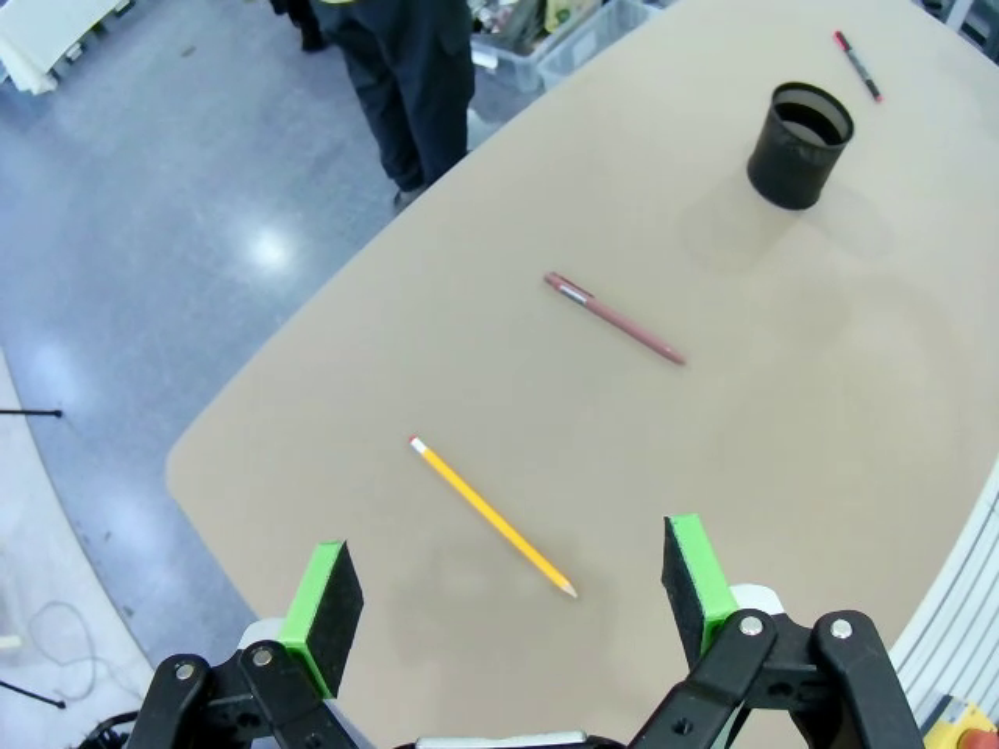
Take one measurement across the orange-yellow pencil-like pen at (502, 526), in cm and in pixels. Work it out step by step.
Physical size ≈ 18.2 cm
Edges: (410, 438), (576, 597)
Size in pixels = √((576 − 410)² + (597 − 438)²) = 230 px
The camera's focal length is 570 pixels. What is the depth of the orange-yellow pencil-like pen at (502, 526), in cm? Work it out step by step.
Distance = focal length × physical size ÷ size in pixels = 570 × 18.2 ÷ 230 = 45.1 cm
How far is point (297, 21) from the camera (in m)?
1.81
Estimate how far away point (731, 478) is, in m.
0.43
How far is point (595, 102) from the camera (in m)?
0.55
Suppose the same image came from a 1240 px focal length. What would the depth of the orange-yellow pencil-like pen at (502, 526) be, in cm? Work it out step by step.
Distance = focal length × physical size ÷ size in pixels = 1240 × 18.2 ÷ 230 = 98.1 cm
